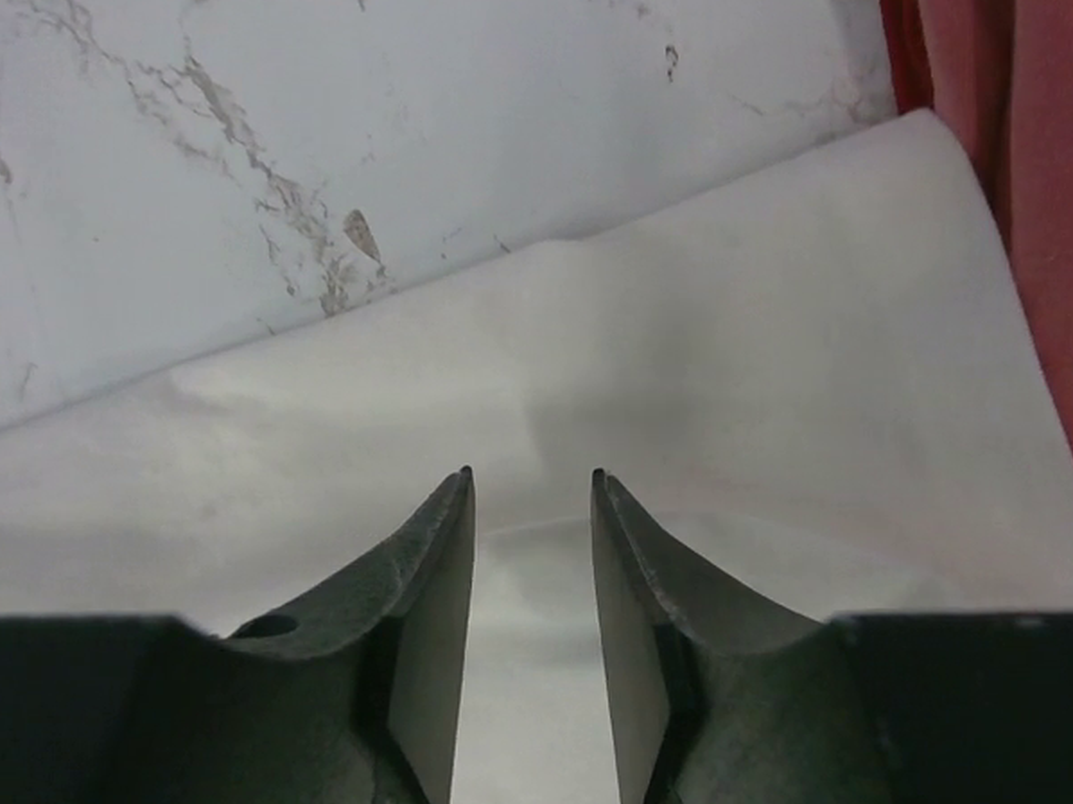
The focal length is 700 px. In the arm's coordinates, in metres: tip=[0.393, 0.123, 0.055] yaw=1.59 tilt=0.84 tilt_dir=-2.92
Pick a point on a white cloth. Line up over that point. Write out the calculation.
White cloth: pixel (792, 356)
Where the gripper would land: (565, 464)
Offset right in the image ≈ 0.058 m
Offset up in the image ≈ 0.028 m
Image right, in the arm's axes = (cos(yaw), sin(yaw)) = (cos(1.59), sin(1.59)) = (-0.019, 1.000)
Image up, in the arm's axes = (-sin(yaw), cos(yaw)) = (-1.000, -0.019)
Move = offset right · image right + offset up · image up = 0.058 · (-0.019, 1.000) + 0.028 · (-1.000, -0.019) = (-0.029, 0.057) m
New position = tip + move = (0.393, 0.123) + (-0.029, 0.057) = (0.364, 0.180) m
Distance to move = √((-0.029)² + 0.057²) = 0.064 m
Already lined up (within 0.02 m)? 0.064 ≥ 0.02, so no
